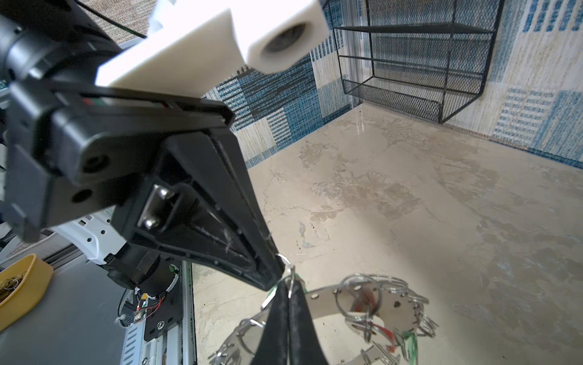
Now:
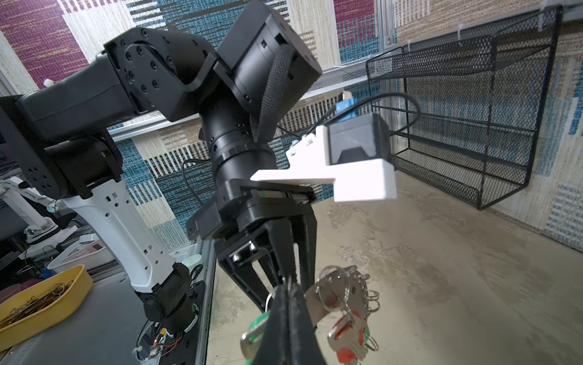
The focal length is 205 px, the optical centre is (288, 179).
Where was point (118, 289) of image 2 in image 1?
[84, 269]
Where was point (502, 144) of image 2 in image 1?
[461, 55]
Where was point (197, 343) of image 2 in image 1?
[183, 298]
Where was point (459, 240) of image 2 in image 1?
[422, 157]
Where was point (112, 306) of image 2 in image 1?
[82, 286]
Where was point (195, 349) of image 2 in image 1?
[181, 304]
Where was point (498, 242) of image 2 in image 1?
[454, 153]
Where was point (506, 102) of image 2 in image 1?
[468, 5]
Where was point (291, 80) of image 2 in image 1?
moved
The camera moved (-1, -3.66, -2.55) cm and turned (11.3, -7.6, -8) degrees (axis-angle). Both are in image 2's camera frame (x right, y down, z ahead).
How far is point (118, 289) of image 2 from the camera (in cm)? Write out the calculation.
Same point in image 1: (84, 269)
Lens distortion: small, but non-square pixels can throw off triangulation
Depth ~ 62.6 cm
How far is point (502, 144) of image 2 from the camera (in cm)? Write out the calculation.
Same point in image 1: (461, 55)
Lens distortion: small, but non-square pixels can throw off triangulation
Depth ~ 45.9 cm
